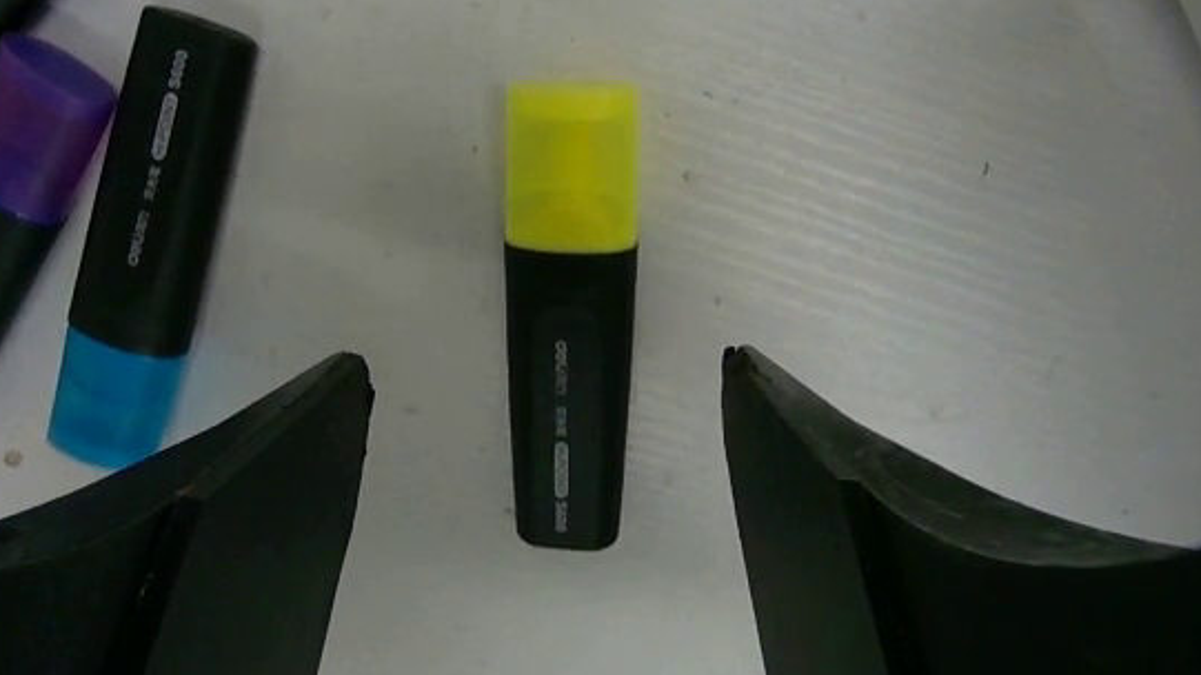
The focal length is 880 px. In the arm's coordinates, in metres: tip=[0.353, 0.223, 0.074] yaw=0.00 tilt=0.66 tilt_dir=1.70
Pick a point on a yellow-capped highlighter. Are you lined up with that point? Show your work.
Yellow-capped highlighter: at (573, 132)
Where the gripper would land if lowered vertically: (564, 318)
Error right in the image ~ 0.003 m
Error up in the image ~ 0.037 m
Image right, in the arm's axes = (cos(yaw), sin(yaw)) = (cos(0.00), sin(0.00)) = (1.000, 0.000)
Image up, in the arm's axes = (-sin(yaw), cos(yaw)) = (0.000, 1.000)
Move = error right * image right + error up * image up = 0.003 * (1.000, 0.000) + 0.037 * (0.000, 1.000) = (0.003, 0.037) m
Goal = tip + move = (0.353, 0.223) + (0.003, 0.037) = (0.356, 0.260) m
Distance to move = sqrt(0.003**2 + 0.037**2) = 0.037 m
Lined up (within 0.02 m)? 0.037 >= 0.02, so no
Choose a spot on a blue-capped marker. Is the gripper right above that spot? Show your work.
Blue-capped marker: at (174, 147)
Where the gripper would land if lowered vertically: (564, 318)
Error right in the image ~ -0.079 m
Error up in the image ~ 0.035 m
Image right, in the arm's axes = (cos(yaw), sin(yaw)) = (cos(0.00), sin(0.00)) = (1.000, 0.000)
Image up, in the arm's axes = (-sin(yaw), cos(yaw)) = (0.000, 1.000)
Move = error right * image right + error up * image up = -0.079 * (1.000, 0.000) + 0.035 * (0.000, 1.000) = (-0.079, 0.035) m
Goal = tip + move = (0.353, 0.223) + (-0.079, 0.035) = (0.274, 0.258) m
Distance to move = sqrt((-0.079)**2 + 0.035**2) = 0.086 m
Lined up (within 0.02 m)? 0.086 >= 0.02, so no
